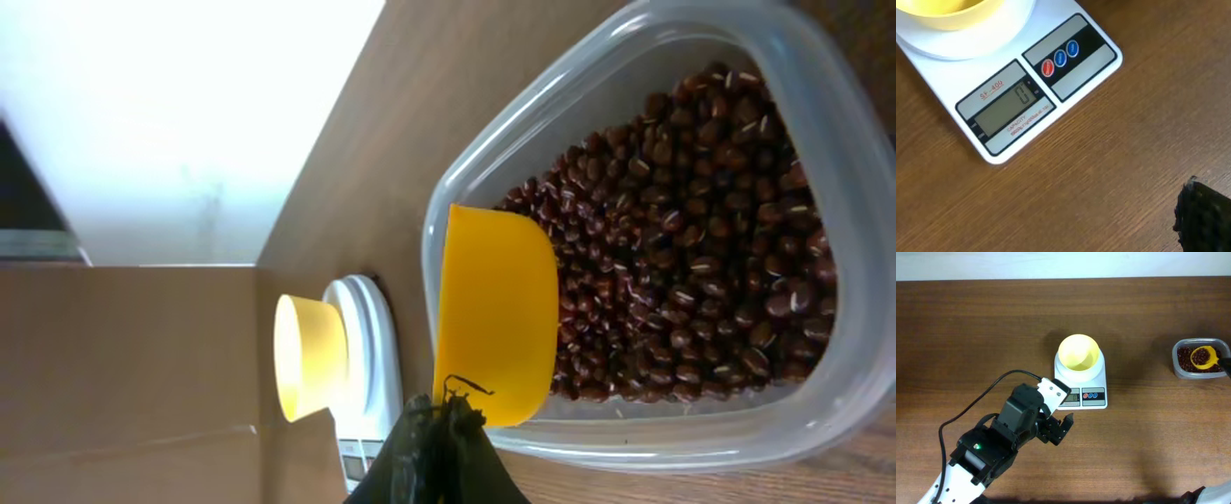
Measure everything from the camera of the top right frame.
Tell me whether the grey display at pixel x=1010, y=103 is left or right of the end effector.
Left, as far as I can tell.

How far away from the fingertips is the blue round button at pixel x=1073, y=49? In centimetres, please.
My estimate: 22.0 cm.

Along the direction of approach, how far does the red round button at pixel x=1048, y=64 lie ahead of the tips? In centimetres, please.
20.2 cm.

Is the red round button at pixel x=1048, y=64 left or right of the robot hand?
Should be right.

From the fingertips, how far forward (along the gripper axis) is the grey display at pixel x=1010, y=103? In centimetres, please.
Approx. 17.9 cm.

